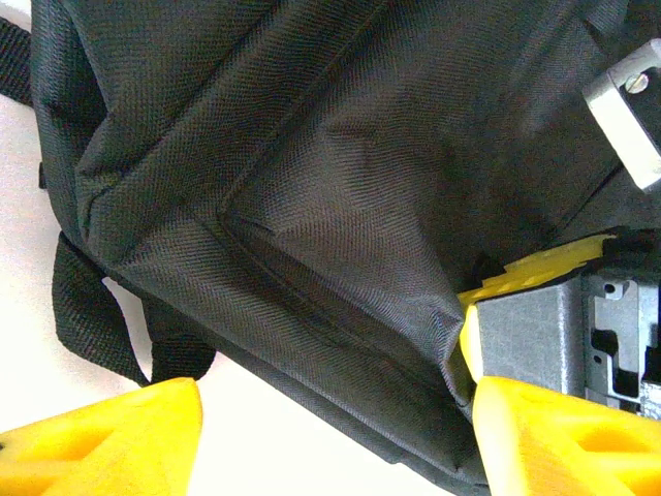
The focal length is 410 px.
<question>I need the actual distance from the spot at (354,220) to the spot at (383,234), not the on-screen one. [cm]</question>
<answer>It comes to 1.2 centimetres.</answer>
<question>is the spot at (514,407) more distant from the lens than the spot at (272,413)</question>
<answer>no</answer>
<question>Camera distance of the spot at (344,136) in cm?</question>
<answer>Approximately 13.0 centimetres.</answer>
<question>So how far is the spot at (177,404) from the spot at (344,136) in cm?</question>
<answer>My estimate is 9.0 centimetres.</answer>
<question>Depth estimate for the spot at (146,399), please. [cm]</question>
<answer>Estimated at 8.0 centimetres.</answer>
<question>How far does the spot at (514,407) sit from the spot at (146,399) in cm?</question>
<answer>7.1 centimetres</answer>
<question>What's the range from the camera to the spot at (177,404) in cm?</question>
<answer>Close to 8.2 centimetres.</answer>
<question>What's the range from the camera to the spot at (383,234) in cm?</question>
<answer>13.9 centimetres from the camera.</answer>
